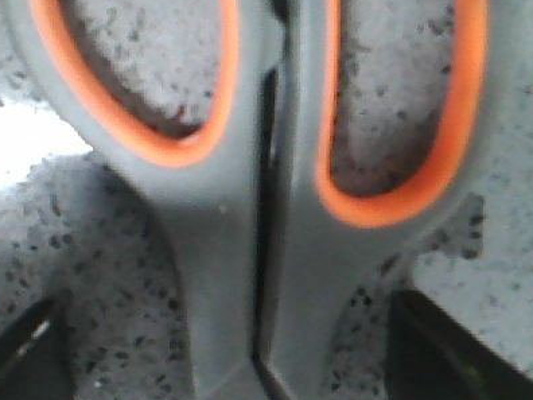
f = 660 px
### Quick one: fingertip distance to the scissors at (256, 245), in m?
0.019

